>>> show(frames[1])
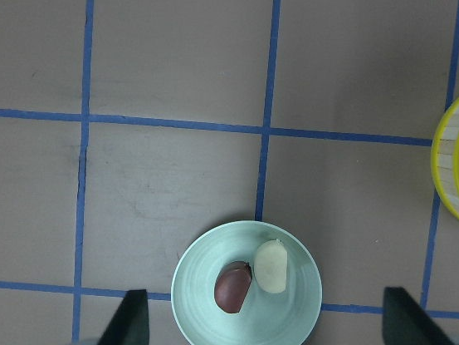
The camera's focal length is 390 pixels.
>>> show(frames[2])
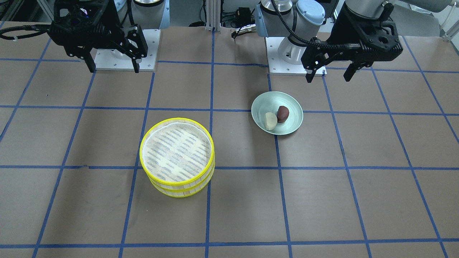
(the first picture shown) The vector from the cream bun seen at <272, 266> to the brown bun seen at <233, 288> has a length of 58 millimeters.
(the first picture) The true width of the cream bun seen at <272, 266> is 45 millimeters.
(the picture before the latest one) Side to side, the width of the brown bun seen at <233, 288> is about 42 millimeters.
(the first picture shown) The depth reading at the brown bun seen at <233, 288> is 491 millimeters.
